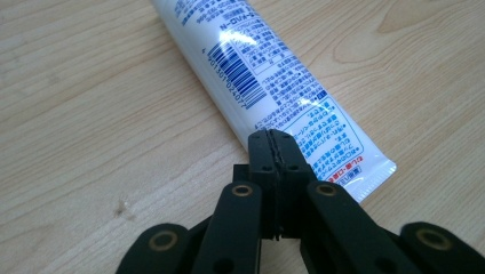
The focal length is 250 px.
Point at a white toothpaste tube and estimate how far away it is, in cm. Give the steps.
Pixel: (268, 94)
Endpoints: (230, 124), (300, 62)
Size in pixels = √((300 - 230)² + (124 - 62)²) = 94 px
Physical size ≈ 4.5 cm
Depth = focal length × physical size / size in pixels = 250 × 4.5 / 94 = 12.0 cm
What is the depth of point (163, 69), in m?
0.138
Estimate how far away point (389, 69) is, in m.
0.154
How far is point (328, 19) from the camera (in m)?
0.163
